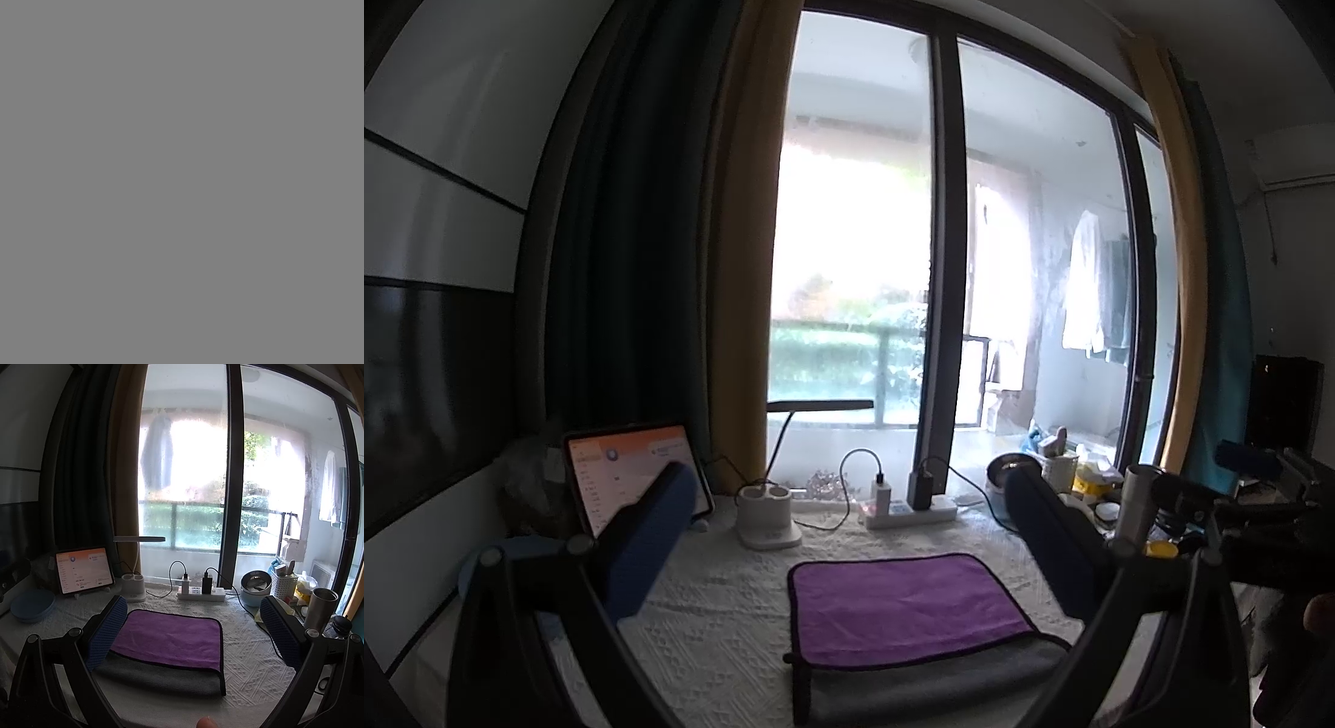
Between the power strip seen at (201, 591) and the metal tumbler seen at (322, 607), the distance is 45.1 cm.
Depth-wise, the tablet seen at (84, 570) exceeds the metal tumbler seen at (322, 607) by 29.2 cm.
The surface at (171, 662) sits 34.0 cm from the camera.
From where the picture was taken, the power strip seen at (201, 591) is about 66.5 cm away.
